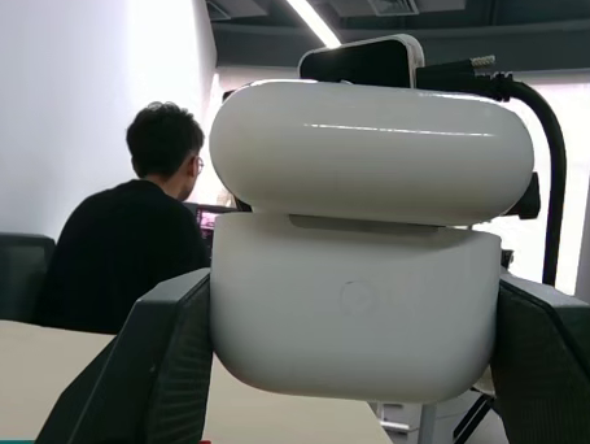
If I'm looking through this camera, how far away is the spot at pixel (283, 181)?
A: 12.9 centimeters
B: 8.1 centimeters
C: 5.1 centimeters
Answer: B: 8.1 centimeters
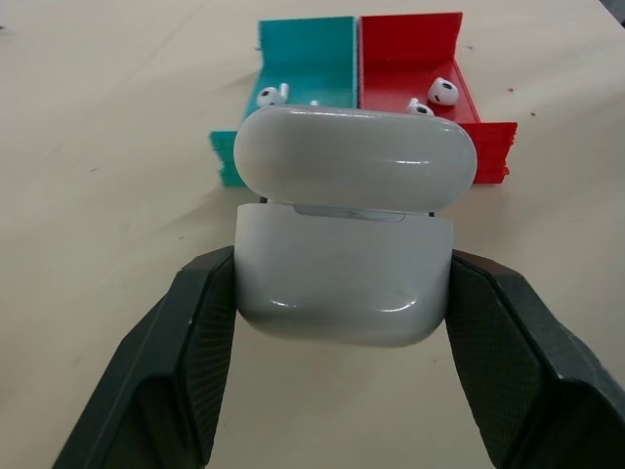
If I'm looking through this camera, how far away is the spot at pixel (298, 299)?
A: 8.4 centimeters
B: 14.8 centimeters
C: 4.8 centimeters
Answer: A: 8.4 centimeters
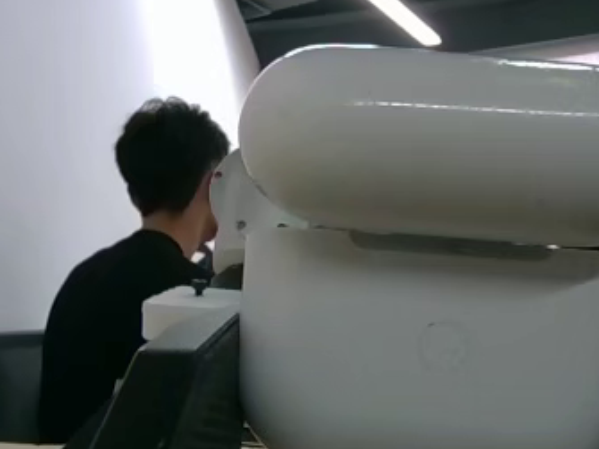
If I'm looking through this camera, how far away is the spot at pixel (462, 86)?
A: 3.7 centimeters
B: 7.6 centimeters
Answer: B: 7.6 centimeters
